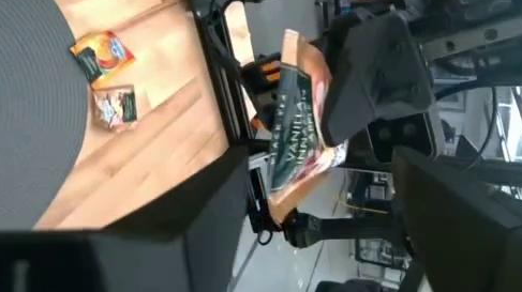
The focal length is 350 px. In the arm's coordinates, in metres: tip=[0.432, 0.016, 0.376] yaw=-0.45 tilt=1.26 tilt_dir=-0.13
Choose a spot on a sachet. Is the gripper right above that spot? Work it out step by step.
Sachet: at (297, 122)
Where the gripper would land: left of the image
Error right in the image ~ 0.022 m
Error up in the image ~ 0.010 m
Image right, in the arm's axes = (cos(yaw), sin(yaw)) = (cos(-0.45), sin(-0.45)) = (0.900, -0.435)
Image up, in the arm's axes = (-sin(yaw), cos(yaw)) = (0.435, 0.900)
Move = error right * image right + error up * image up = 0.022 * (0.900, -0.435) + 0.010 * (0.435, 0.900) = (0.024, -0.001) m
New position = tip + move = (0.432, 0.016) + (0.024, -0.001) = (0.456, 0.015) m
Length of the move = sqrt(0.024**2 + (-0.001)**2) = 0.024 m
Lined up (within 0.02 m)? 0.024 >= 0.02, so no
